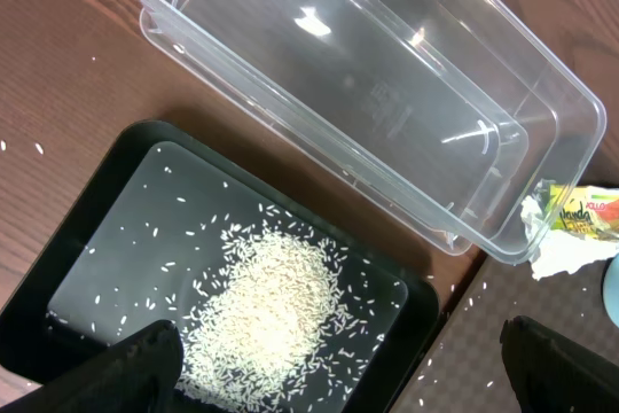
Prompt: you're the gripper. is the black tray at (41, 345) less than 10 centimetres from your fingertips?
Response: nope

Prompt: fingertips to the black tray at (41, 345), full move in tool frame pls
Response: left: 21.0 centimetres, down: 13.2 centimetres, forward: 12.0 centimetres

